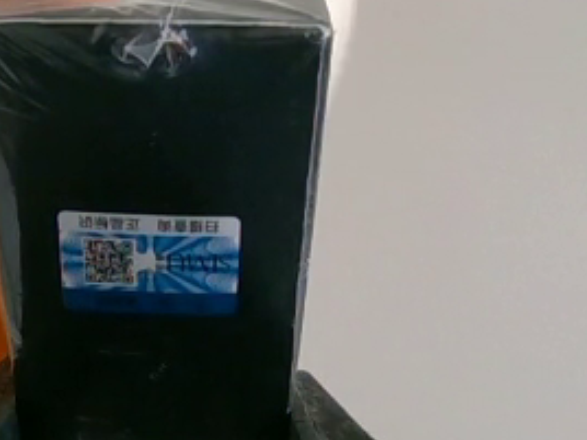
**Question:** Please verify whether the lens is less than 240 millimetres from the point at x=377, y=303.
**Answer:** Nope

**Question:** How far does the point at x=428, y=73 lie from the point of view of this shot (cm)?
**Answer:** 49 centimetres from the camera.

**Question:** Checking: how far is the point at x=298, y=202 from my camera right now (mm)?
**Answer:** 105 millimetres.

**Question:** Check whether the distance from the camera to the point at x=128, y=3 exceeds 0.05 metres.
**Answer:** Yep

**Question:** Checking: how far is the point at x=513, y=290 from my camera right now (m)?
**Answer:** Looks like 0.55 metres.

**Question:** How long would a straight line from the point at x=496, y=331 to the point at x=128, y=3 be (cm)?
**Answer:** My estimate is 50 centimetres.

